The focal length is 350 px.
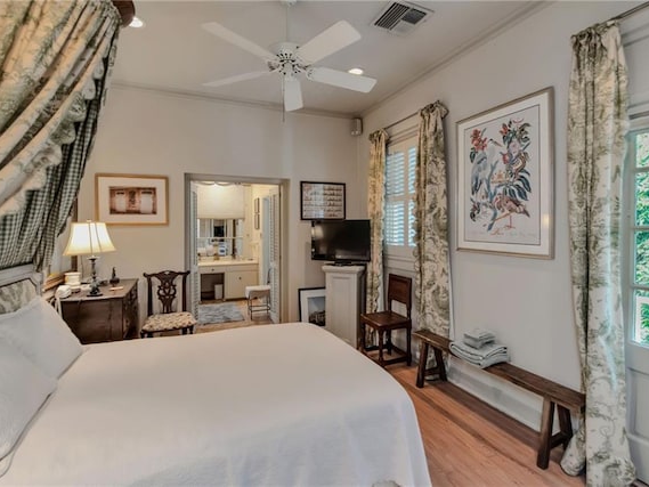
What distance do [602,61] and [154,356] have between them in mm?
3017

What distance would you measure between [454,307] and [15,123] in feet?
10.2

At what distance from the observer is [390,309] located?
401 centimetres

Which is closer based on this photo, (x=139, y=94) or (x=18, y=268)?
(x=18, y=268)

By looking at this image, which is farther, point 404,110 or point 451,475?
point 404,110

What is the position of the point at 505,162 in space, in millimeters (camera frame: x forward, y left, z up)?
(2623, -1363, 609)

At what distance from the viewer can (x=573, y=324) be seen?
220 centimetres

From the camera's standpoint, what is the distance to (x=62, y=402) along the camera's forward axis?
4.77 ft

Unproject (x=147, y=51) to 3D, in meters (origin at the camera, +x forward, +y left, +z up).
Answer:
(2.99, 1.52, 1.65)

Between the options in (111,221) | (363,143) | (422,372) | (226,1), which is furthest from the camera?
(363,143)

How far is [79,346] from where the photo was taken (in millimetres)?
2060

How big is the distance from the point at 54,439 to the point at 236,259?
6264 millimetres

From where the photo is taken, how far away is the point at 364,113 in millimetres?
4590

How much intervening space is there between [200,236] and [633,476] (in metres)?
7.00

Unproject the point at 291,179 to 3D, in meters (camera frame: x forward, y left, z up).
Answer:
(4.44, 0.42, 0.81)

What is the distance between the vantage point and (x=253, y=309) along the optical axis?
567 centimetres

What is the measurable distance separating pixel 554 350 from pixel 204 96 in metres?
4.08

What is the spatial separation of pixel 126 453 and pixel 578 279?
239cm

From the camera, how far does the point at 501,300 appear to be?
271 centimetres

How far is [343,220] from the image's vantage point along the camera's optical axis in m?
4.23

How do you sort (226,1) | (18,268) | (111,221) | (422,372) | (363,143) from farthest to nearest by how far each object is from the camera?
(363,143), (111,221), (422,372), (226,1), (18,268)

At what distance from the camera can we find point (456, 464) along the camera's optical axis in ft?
6.89

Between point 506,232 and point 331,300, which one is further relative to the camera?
point 331,300
